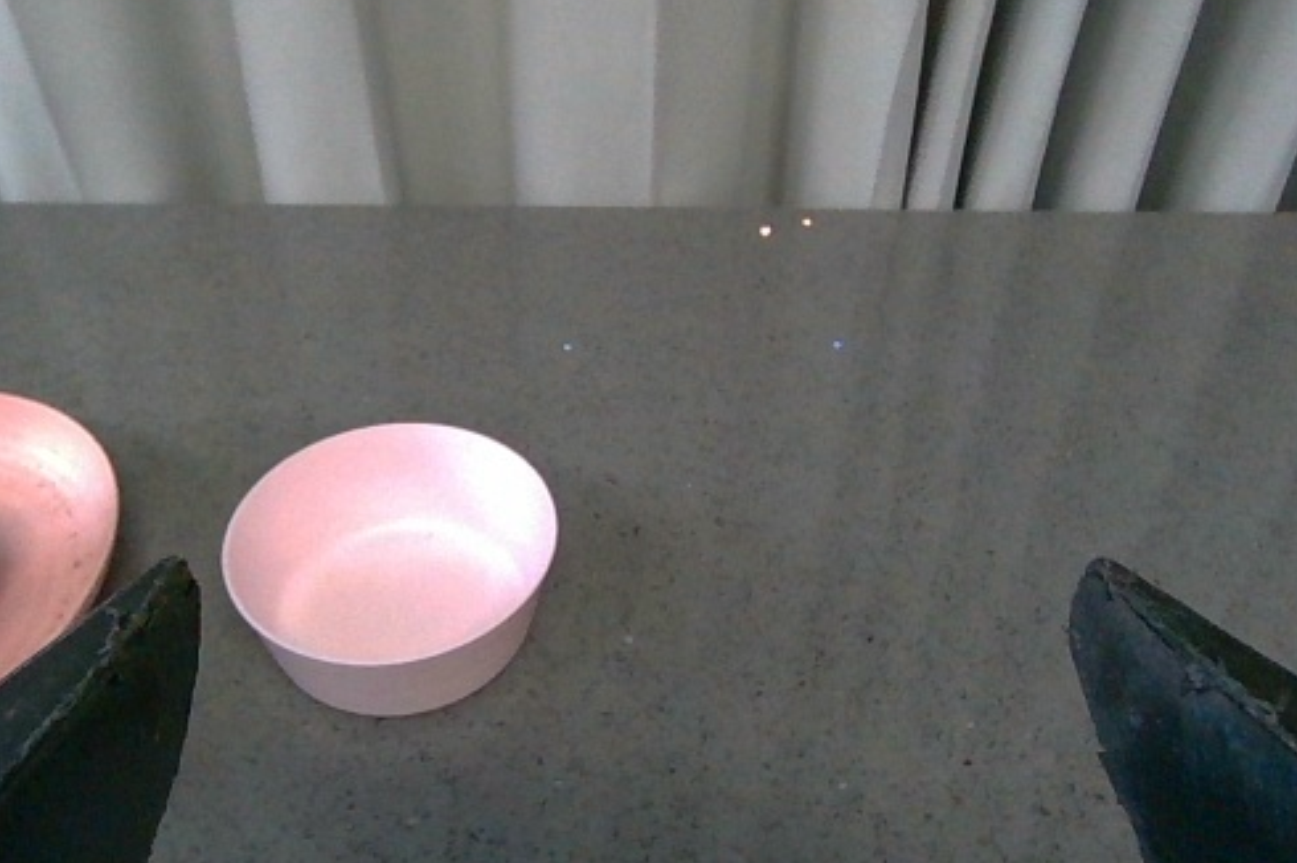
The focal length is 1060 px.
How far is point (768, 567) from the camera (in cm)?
43.2
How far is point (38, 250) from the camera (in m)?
0.683
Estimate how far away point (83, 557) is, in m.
0.430
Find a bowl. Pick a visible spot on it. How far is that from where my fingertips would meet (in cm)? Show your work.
Where the fingertips would meet: pixel (631, 588), depth ≈ 10.0 cm
Bowl: pixel (385, 557), depth ≈ 43.2 cm
Forward = object depth - fingertip depth = 43.2 - 10.0 = 33.2 cm
Right of the fingertips ≈ -7.5 cm
Down from the fingertips ≈ 6.2 cm
Straight-line distance = √(forward² + right² + down²) = √(33.2² + (-7.5)² + 6.2²) = 34.6 cm
